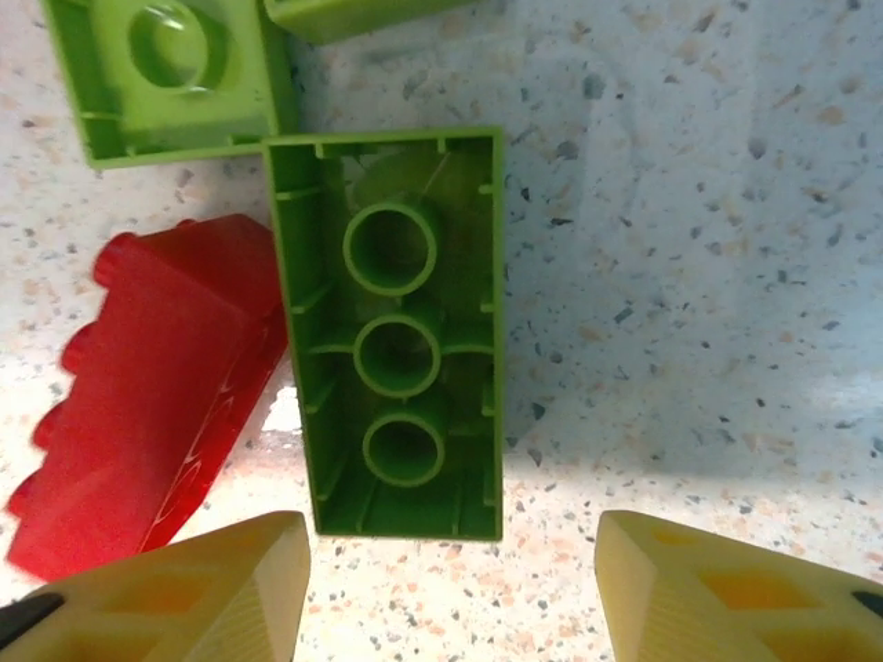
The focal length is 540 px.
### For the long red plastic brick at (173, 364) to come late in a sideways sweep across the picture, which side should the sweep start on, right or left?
Right.

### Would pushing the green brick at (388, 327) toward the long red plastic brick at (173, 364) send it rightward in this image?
No.

